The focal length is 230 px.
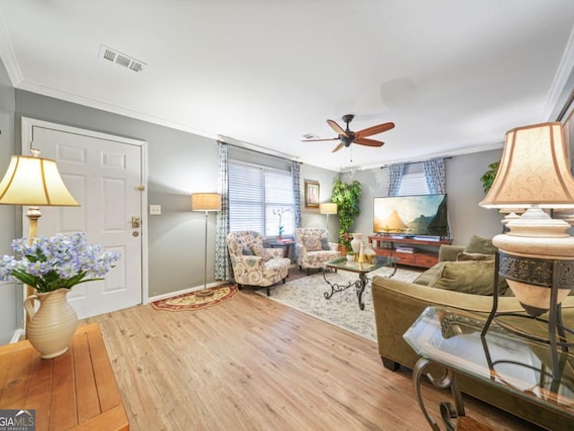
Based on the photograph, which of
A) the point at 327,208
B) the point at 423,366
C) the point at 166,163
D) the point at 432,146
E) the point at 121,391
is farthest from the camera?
the point at 327,208

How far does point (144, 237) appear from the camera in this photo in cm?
305

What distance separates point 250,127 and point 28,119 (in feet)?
7.54

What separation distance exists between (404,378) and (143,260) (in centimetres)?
306

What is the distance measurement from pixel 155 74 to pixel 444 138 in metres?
4.21

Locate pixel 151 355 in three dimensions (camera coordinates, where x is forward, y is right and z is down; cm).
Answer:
(196, -111, 116)

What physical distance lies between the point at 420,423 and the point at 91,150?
3767 mm

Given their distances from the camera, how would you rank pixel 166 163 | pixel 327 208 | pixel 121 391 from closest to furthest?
1. pixel 121 391
2. pixel 166 163
3. pixel 327 208

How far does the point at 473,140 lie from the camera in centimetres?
394

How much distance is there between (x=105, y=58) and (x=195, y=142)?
1554 mm

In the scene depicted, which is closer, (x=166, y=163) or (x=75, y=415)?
(x=75, y=415)

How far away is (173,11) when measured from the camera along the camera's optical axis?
1.53 metres

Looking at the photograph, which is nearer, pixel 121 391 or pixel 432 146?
pixel 121 391

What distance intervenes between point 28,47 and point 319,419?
3.36 meters

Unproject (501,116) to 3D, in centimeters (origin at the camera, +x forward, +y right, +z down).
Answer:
(298, 283, -130)

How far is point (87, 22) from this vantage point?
1.64 metres

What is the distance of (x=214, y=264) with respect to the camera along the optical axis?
3.71 meters

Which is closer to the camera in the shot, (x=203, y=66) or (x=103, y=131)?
(x=203, y=66)

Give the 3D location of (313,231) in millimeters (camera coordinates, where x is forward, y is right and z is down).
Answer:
(4766, 553, 332)

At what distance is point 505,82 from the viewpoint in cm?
223

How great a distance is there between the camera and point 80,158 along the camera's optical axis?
8.64ft

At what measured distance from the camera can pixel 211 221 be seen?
3.70 meters

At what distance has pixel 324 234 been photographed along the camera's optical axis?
4814 mm
